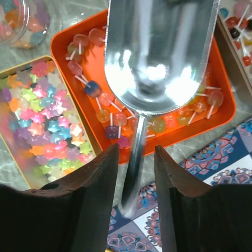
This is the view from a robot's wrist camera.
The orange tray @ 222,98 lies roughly 0.190 m from the fingertips.
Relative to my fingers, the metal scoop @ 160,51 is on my right.
